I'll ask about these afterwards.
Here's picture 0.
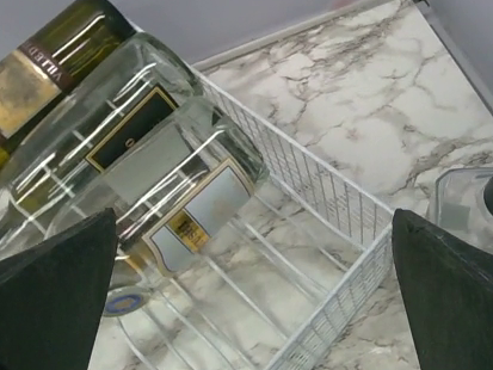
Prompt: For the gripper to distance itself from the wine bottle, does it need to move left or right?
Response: right

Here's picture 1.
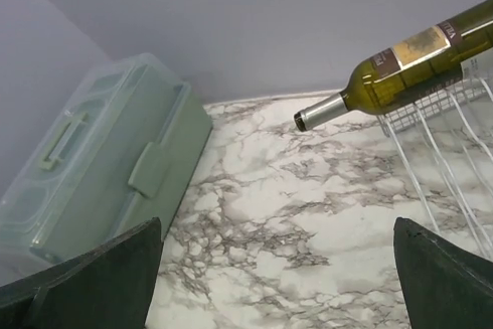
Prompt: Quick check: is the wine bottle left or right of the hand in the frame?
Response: right

